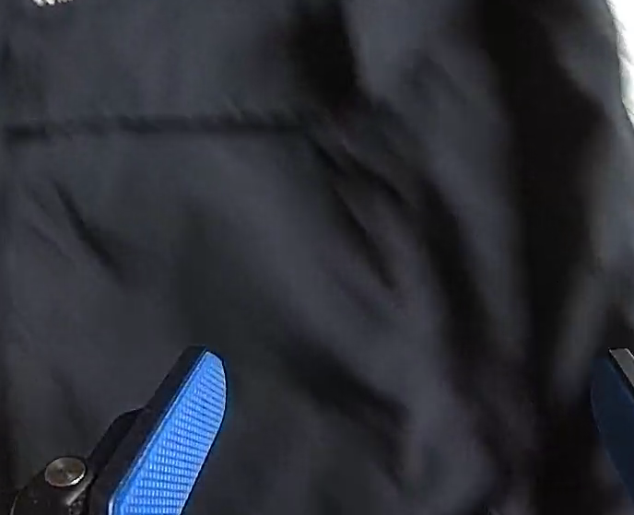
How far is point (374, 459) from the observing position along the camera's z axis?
16.9 cm

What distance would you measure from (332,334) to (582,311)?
0.077 meters

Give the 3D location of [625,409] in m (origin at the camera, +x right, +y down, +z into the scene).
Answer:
(0.054, 0.029, 0.088)

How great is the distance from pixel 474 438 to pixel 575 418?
3.2 cm

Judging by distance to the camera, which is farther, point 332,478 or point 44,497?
point 332,478

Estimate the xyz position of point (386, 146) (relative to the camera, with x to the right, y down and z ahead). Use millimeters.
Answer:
(22, -35, 176)

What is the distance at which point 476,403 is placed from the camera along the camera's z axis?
0.165m

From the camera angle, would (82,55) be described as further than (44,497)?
Yes

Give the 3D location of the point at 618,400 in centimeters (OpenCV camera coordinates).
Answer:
(5.4, 2.8, 9.1)

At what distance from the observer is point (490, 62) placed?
169mm

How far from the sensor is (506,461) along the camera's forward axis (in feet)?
0.529

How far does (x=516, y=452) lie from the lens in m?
0.160

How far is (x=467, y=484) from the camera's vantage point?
0.163 meters

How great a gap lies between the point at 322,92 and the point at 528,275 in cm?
9.0

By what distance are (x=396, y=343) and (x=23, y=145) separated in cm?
17.4

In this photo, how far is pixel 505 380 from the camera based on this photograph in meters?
0.163

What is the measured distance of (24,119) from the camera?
0.218m

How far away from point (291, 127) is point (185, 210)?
0.047 meters

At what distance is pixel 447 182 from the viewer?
0.171 metres

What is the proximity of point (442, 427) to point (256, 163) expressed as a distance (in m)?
0.105
